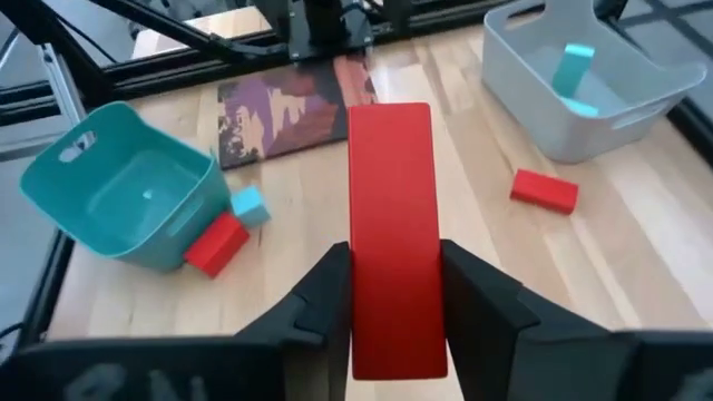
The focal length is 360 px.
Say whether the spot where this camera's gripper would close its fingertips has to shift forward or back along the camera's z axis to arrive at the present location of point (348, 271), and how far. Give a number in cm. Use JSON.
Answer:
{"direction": "back", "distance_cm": 2.4}

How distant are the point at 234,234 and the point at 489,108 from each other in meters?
0.34

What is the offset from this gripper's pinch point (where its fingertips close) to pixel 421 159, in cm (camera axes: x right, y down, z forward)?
(0.8, -2.9, -0.7)

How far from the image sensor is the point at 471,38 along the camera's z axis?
0.53 m

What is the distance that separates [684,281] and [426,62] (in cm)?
38.2

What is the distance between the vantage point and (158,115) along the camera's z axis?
52.4cm

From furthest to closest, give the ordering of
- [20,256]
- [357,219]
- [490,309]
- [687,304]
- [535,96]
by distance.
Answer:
[20,256] → [535,96] → [687,304] → [357,219] → [490,309]

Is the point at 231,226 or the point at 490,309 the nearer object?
the point at 490,309

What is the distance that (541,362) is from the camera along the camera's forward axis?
4.9 centimetres

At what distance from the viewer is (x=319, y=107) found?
1.579 feet

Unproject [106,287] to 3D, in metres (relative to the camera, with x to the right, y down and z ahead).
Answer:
(-0.271, 0.099, 0.389)

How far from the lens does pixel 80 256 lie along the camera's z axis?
16.33 inches

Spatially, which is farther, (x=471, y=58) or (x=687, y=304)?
(x=471, y=58)

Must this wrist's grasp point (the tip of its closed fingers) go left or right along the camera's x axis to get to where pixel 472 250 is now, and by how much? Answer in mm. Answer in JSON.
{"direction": "right", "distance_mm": 107}

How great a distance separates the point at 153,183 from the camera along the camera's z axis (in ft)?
1.48

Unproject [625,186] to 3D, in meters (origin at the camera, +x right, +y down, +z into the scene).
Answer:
(0.283, -0.011, 0.374)

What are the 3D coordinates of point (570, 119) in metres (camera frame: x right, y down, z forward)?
(0.206, -0.074, 0.341)

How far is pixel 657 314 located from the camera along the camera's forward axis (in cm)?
30.7

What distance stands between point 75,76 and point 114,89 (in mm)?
49

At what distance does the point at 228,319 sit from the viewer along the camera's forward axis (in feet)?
1.16

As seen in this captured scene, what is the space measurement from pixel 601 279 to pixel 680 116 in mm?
224

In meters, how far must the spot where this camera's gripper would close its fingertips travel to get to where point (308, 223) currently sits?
0.30

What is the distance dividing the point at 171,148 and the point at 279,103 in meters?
0.15

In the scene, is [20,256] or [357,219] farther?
[20,256]

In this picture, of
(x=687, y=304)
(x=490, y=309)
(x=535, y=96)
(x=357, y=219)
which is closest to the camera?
(x=490, y=309)

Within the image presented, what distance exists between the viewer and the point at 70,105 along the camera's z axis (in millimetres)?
475

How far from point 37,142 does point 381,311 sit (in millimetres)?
650
